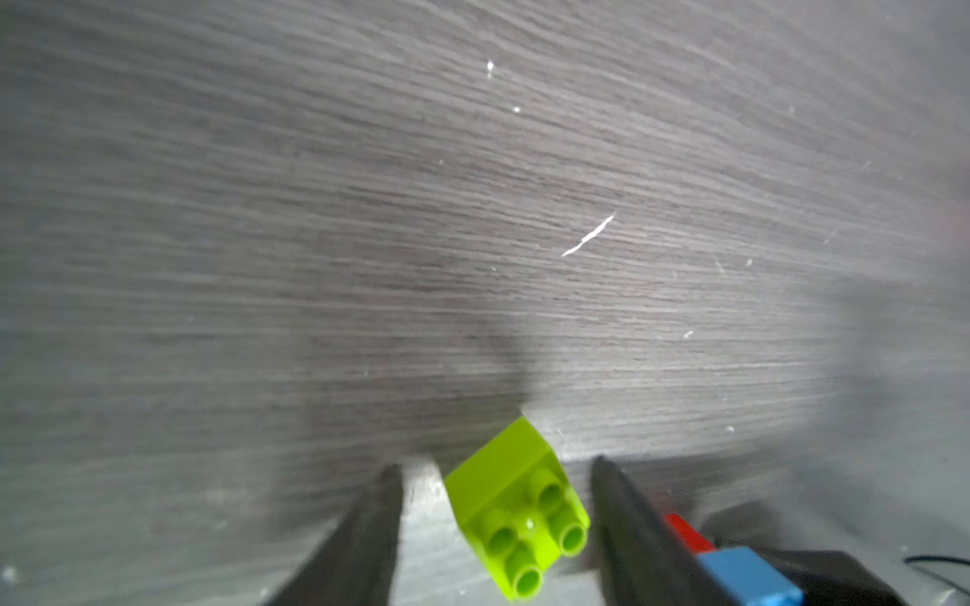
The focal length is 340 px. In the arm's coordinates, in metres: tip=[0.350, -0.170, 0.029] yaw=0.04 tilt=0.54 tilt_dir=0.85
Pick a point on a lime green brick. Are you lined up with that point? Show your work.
Lime green brick: pixel (517, 519)
Where the gripper would land: (478, 459)
Offset right in the picture ≈ 0.005 m
Offset up in the picture ≈ -0.007 m
Picture right, in the arm's axes = (cos(yaw), sin(yaw)) = (cos(0.04), sin(0.04)) = (0.999, 0.040)
Picture up, in the arm's axes = (-sin(yaw), cos(yaw)) = (-0.040, 0.999)
Move = offset right * picture right + offset up * picture up = 0.005 * (0.999, 0.040) + (-0.007) * (-0.040, 0.999) = (0.005, -0.007) m
New position = tip + move = (0.350, -0.170) + (0.005, -0.007) = (0.355, -0.177) m
Distance to move = sqrt(0.005^2 + (-0.007)^2) = 0.009 m
Lined up (within 0.02 m)? 0.009 < 0.02, so yes
